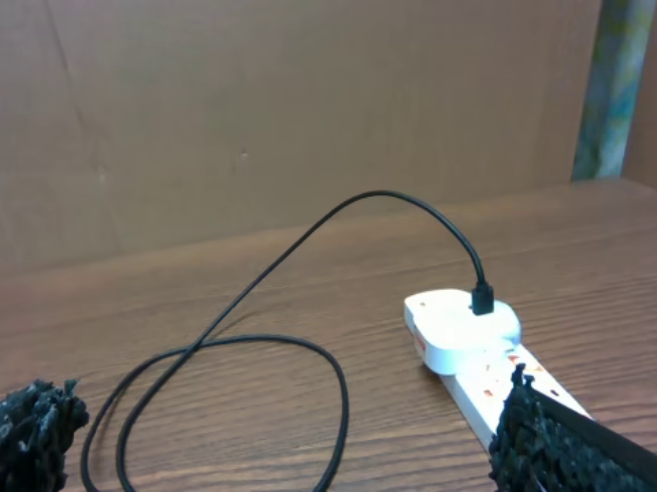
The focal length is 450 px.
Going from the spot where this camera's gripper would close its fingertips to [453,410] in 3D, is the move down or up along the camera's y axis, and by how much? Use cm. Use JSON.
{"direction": "down", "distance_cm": 8.2}

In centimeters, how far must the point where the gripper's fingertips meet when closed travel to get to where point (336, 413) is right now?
24.9

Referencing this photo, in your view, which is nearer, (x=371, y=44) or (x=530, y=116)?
(x=371, y=44)

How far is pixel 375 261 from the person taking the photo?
1.715 feet

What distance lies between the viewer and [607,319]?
0.40 meters

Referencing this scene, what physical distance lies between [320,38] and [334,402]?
0.43m

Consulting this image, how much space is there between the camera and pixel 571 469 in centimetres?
7.7

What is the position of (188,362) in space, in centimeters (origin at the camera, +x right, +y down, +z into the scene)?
(-12.6, 10.5, 38.8)

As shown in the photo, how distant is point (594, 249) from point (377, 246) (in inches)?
9.22

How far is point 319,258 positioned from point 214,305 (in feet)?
0.46

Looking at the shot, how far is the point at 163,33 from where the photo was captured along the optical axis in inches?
20.16

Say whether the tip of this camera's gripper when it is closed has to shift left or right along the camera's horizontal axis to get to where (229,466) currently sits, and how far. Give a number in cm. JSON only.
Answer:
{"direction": "left", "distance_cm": 5.8}

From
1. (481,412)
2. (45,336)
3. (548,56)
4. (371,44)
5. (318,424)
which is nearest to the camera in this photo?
(481,412)

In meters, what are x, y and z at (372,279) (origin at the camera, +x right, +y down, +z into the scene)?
(0.047, 0.036, 0.489)

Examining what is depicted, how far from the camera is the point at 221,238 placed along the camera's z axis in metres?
0.62

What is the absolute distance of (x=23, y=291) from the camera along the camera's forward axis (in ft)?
1.75

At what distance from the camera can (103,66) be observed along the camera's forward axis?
51.3 cm

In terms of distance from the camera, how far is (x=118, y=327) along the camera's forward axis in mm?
446

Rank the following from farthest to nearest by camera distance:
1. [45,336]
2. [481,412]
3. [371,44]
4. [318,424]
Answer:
[371,44], [45,336], [318,424], [481,412]

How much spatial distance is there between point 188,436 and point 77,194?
0.40 meters

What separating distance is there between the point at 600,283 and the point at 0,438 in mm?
491

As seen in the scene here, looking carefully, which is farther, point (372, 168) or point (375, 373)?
point (372, 168)

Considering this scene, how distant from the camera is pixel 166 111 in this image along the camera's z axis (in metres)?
0.55

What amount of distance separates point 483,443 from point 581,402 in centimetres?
8.4

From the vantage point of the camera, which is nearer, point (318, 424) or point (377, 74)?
point (318, 424)

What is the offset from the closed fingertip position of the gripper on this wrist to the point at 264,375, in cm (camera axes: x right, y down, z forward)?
(-4.5, 7.3, 27.3)

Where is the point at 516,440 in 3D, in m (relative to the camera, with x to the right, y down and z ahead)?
(0.038, 0.040, 0.093)
